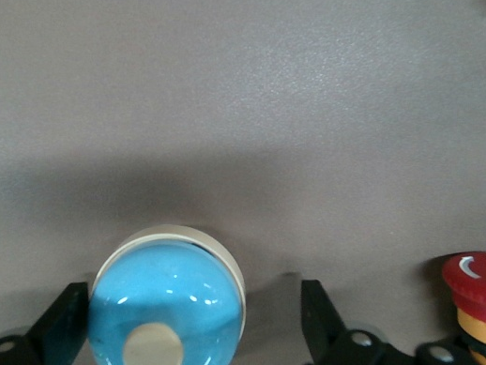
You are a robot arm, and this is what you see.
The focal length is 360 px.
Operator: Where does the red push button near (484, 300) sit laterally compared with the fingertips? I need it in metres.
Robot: right 0.104
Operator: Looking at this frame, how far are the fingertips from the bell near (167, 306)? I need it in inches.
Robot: 1.9
